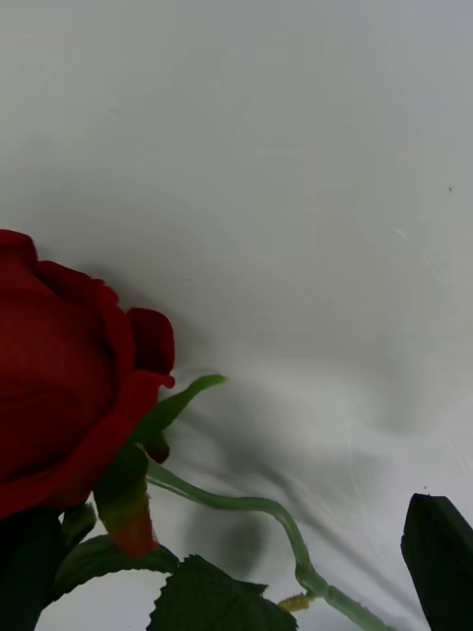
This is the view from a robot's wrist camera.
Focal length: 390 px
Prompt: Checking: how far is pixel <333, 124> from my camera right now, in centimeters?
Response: 9.5 cm

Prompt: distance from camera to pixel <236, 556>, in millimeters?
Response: 157 mm

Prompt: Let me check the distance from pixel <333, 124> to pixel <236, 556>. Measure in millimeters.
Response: 161 mm

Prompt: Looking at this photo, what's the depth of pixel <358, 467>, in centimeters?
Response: 13.3 cm

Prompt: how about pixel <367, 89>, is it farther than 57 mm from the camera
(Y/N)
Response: Y

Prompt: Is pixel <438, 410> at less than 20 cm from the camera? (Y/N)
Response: Y

